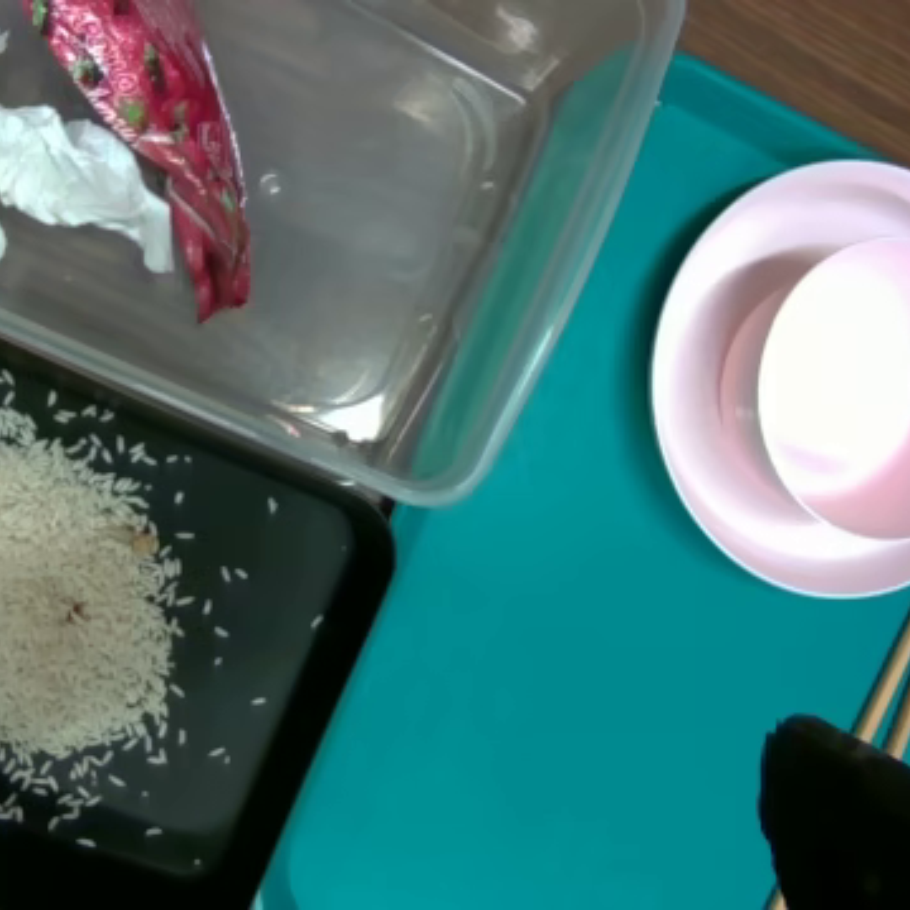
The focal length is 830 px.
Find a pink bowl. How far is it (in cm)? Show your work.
Pixel: (896, 355)
Opposite edges: (893, 238), (893, 539)
Size in the image = 539 - 238 = 301 px
Actual size ≈ 12.1 cm
Distance from the camera = focal length · actual size / size in the image = 830 · 12.1 / 301 = 33.4 cm
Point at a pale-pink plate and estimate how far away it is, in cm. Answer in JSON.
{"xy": [840, 203], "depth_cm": 35.1}
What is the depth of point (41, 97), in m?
0.302
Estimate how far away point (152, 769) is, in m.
0.332
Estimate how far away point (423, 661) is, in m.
0.346
